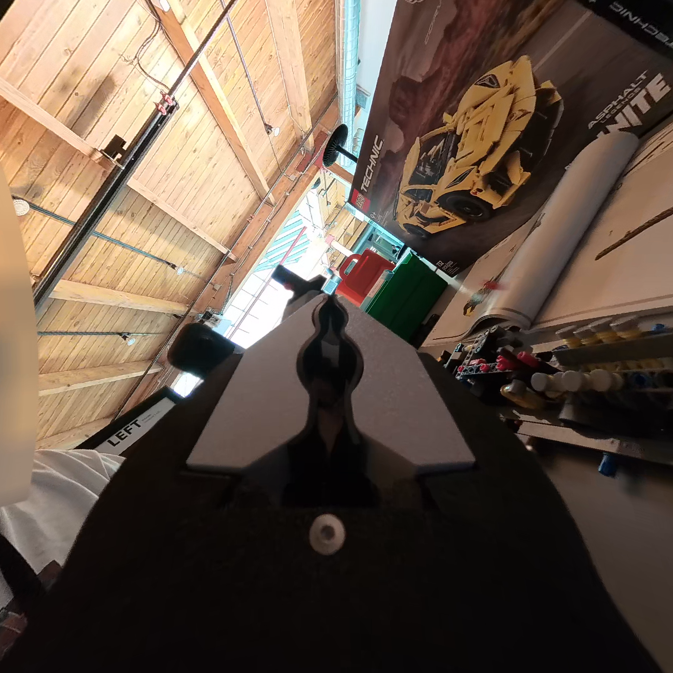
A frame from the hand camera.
**Range to the open booklet at column 594, row 241? (Unit: m) Number only.**
0.225

**Tell me how far it is between the spot at column 141, row 298 and the open booklet at column 594, row 241. (Unit: m) Number only.**
4.866

**What margin of depth does the spot at column 141, row 298 have over the spot at column 196, row 395? (Unit: m) Number only.**
4.025

**Work out how far the spot at column 159, row 431 is from the camera's viewpoint. (Unit: m) Number only.**
0.071

**Is the spot at column 513, row 340 more than 0.15 m from where the picture was taken?**
yep

**Verify: the spot at column 412, row 303 has smaller depth from the camera than the spot at column 563, row 238.**
nope

